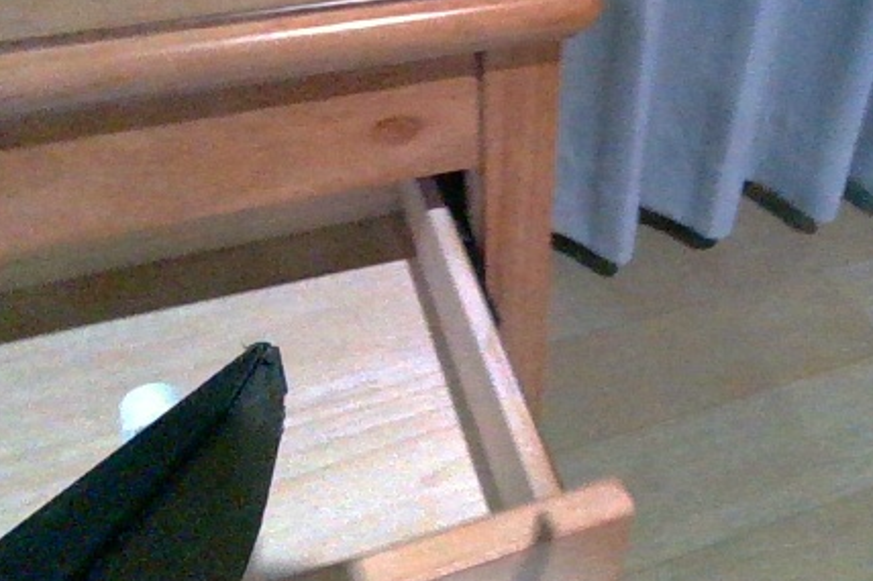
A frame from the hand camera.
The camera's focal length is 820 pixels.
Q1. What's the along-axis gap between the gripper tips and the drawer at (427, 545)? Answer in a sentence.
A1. Ignoring sideways offset, the drawer at (427, 545) is ahead of the fingertips along the approach axis by 84 mm.

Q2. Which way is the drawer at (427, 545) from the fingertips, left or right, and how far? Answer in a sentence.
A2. Taken left-right from the claw, the drawer at (427, 545) is located 43 mm left.

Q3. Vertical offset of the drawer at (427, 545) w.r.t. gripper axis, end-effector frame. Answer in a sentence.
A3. The gripper's vertical error to the drawer at (427, 545), expressed in its own frame, is 147 mm down.

